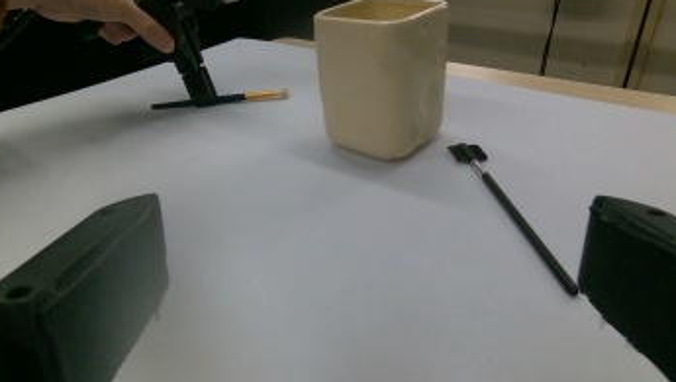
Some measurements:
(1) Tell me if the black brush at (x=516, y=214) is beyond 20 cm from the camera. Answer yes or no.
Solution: yes
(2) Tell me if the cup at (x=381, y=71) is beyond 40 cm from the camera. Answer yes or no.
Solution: no
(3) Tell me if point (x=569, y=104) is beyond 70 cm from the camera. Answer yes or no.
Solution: no
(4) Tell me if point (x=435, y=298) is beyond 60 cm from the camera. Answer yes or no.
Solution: no
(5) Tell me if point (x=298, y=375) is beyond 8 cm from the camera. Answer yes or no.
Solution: yes
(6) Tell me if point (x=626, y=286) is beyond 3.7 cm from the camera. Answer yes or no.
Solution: yes
